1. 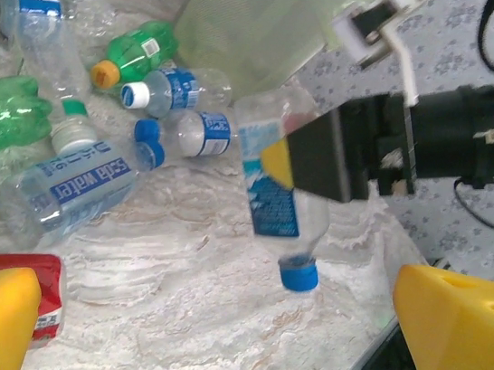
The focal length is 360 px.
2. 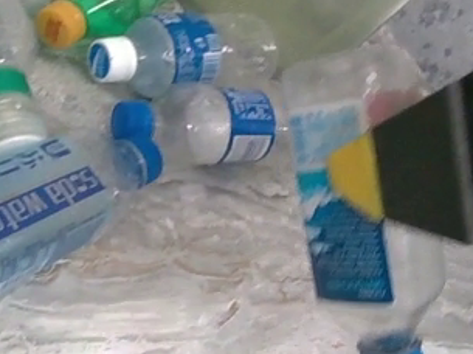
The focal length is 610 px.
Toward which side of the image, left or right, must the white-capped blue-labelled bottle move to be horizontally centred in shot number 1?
right
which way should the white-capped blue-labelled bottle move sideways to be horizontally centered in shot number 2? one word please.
right
